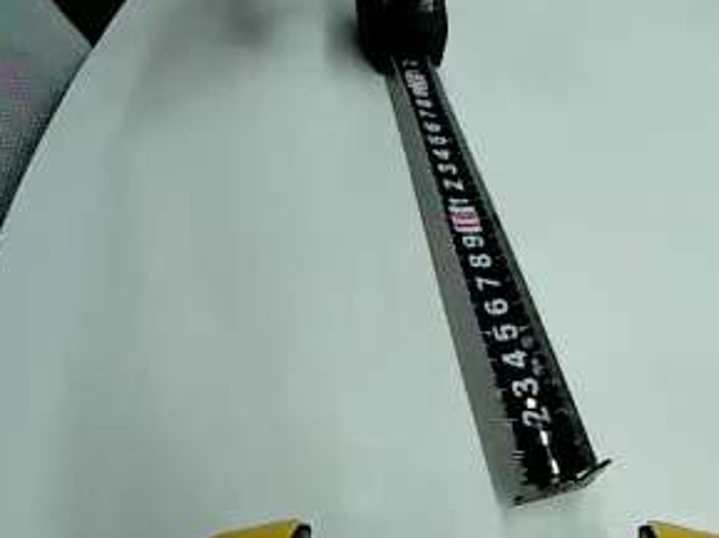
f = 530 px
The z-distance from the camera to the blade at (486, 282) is 18 centimeters.
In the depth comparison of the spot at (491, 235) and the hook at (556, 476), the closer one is the hook at (556, 476).
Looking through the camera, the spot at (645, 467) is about 14 centimeters away.
